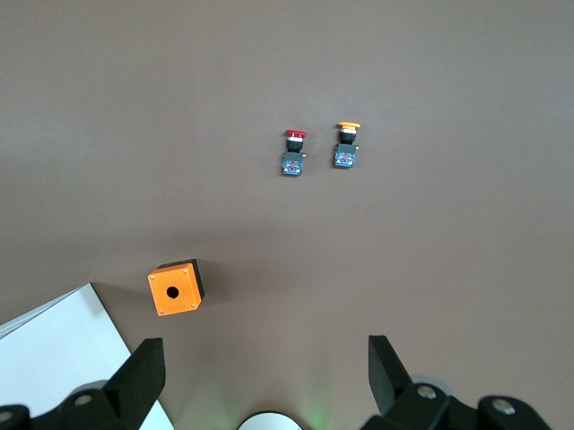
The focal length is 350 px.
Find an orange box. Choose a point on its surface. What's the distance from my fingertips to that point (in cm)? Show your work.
Where the fingertips would meet: pixel (266, 342), depth ≈ 16.4 cm
Orange box: pixel (176, 286), depth ≈ 60.0 cm
Forward = object depth - fingertip depth = 60.0 - 16.4 = 43.6 cm
Right of the fingertips ≈ -18.4 cm
Down from the fingertips ≈ 6.1 cm
Distance = √(forward² + right² + down²) = √(43.6² + (-18.4)² + 6.1²) = 47.7 cm
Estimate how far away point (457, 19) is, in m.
0.598
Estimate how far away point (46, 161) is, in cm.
62.6
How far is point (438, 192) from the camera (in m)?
0.645
